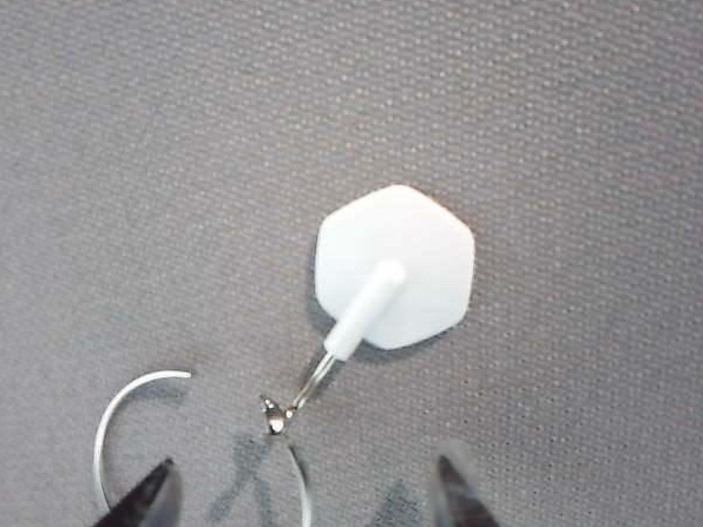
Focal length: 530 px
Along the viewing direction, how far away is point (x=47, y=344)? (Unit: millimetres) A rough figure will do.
Approximately 117 mm.

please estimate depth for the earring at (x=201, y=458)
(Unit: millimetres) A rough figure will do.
Approximately 118 mm.

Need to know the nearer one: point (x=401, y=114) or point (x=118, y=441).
Point (x=401, y=114).

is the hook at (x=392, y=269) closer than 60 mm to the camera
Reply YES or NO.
NO.

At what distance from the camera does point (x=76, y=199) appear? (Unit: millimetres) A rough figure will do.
Approximately 108 mm.

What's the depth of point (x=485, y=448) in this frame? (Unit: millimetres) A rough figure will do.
Approximately 106 mm.

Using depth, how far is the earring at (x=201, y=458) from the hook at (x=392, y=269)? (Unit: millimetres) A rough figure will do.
Approximately 61 mm.

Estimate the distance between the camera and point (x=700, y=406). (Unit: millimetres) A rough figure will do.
Approximately 97 mm.

